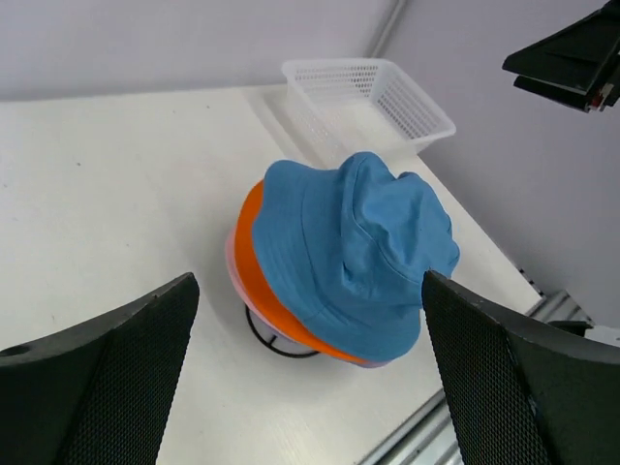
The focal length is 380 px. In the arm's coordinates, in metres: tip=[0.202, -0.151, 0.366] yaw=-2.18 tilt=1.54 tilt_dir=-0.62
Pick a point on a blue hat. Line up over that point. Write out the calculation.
Blue hat: pixel (353, 247)
Going straight down, the gripper lands at: (200, 431)
Error right in the picture ≈ 0.083 m
Error up in the picture ≈ 0.109 m
Picture right, in the arm's axes = (cos(yaw), sin(yaw)) = (cos(-2.18), sin(-2.18)) = (-0.572, -0.820)
Picture up, in the arm's axes = (-sin(yaw), cos(yaw)) = (0.820, -0.572)
Move = error right · picture right + error up · picture up = 0.083 · (-0.572, -0.820) + 0.109 · (0.820, -0.572) = (0.042, -0.130) m
Target = tip + move = (0.202, -0.151) + (0.042, -0.130) = (0.244, -0.281) m
Length of the move = √(0.042² + (-0.130)²) = 0.137 m
Lined up before the move (within 0.02 m)? 0.137 ≥ 0.02, so no
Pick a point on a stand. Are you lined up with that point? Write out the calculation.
Stand: pixel (264, 340)
Going straight down, the gripper lands at: (200, 431)
Error right in the picture ≈ 0.066 m
Error up in the picture ≈ 0.114 m
Picture right, in the arm's axes = (cos(yaw), sin(yaw)) = (cos(-2.18), sin(-2.18)) = (-0.572, -0.820)
Picture up, in the arm's axes = (-sin(yaw), cos(yaw)) = (0.820, -0.572)
Move = error right · picture right + error up · picture up = 0.066 · (-0.572, -0.820) + 0.114 · (0.820, -0.572) = (0.056, -0.119) m
Target = tip + move = (0.202, -0.151) + (0.056, -0.119) = (0.258, -0.270) m
Length of the move = √(0.056² + (-0.119)²) = 0.132 m
Lined up (within 0.02 m)? 0.132 ≥ 0.02, so no
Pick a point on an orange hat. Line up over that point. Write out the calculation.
Orange hat: pixel (248, 243)
Going straight down, the gripper lands at: (200, 431)
Error right in the picture ≈ 0.005 m
Error up in the picture ≈ 0.145 m
Picture right, in the arm's axes = (cos(yaw), sin(yaw)) = (cos(-2.18), sin(-2.18)) = (-0.572, -0.820)
Picture up, in the arm's axes = (-sin(yaw), cos(yaw)) = (0.820, -0.572)
Move = error right · picture right + error up · picture up = 0.005 · (-0.572, -0.820) + 0.145 · (0.820, -0.572) = (0.116, -0.087) m
Target = tip + move = (0.202, -0.151) + (0.116, -0.087) = (0.318, -0.238) m
Length of the move = √(0.116² + (-0.087)²) = 0.145 m
Lined up before the move (within 0.02 m)? 0.145 ≥ 0.02, so no
